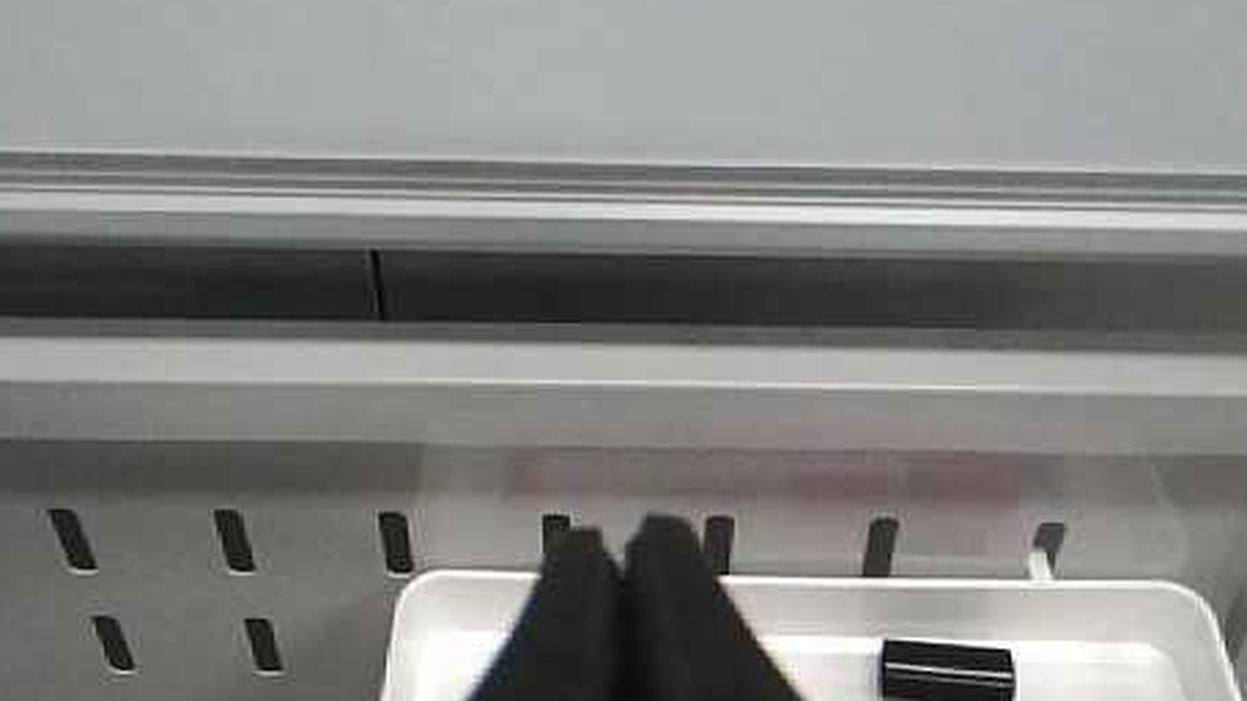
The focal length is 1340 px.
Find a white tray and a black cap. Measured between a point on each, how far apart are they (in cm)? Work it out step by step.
White tray: pixel (1122, 661), depth ≈ 34.4 cm
Black cap: pixel (927, 674), depth ≈ 33.6 cm
Offset across the image ≈ 5.1 cm
Depth offset = 34.4 − 33.6 = 0.8 cm
Distance = √(offset across the image² + depth offset²) = √(5.1² + 0.8²) = 5.2 cm
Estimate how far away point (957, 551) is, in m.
0.34
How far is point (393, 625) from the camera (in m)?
0.36
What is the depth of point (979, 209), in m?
0.26
